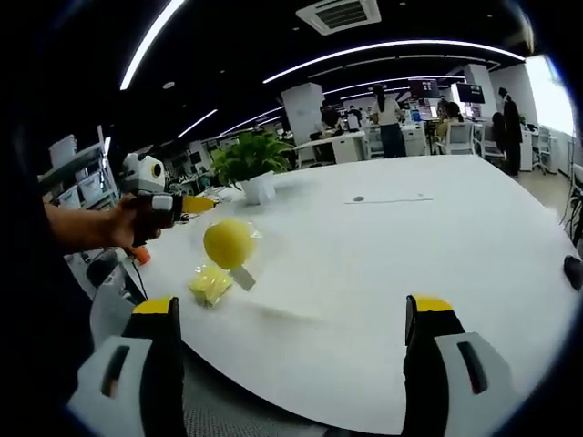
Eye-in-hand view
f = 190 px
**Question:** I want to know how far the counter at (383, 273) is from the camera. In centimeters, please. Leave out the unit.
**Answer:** 30.2

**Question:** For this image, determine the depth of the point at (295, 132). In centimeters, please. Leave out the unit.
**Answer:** 508.5

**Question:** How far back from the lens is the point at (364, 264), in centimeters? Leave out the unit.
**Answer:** 34.1

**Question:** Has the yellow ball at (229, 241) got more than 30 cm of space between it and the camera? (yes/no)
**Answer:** no

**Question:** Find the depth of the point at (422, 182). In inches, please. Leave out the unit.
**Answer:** 23.1

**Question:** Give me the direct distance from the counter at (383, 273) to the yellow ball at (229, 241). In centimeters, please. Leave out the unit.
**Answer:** 26.2

